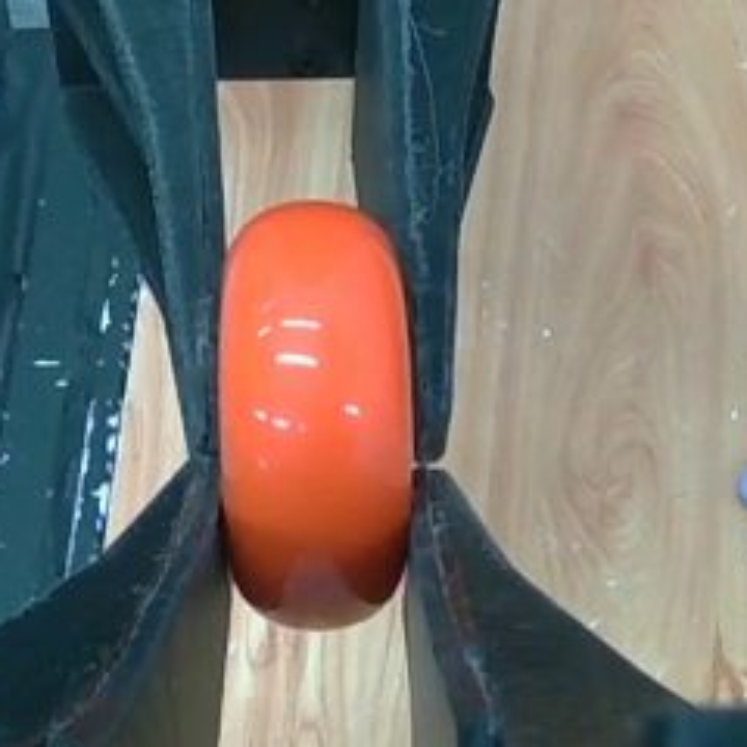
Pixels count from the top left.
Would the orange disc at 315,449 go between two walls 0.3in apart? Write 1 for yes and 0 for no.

0

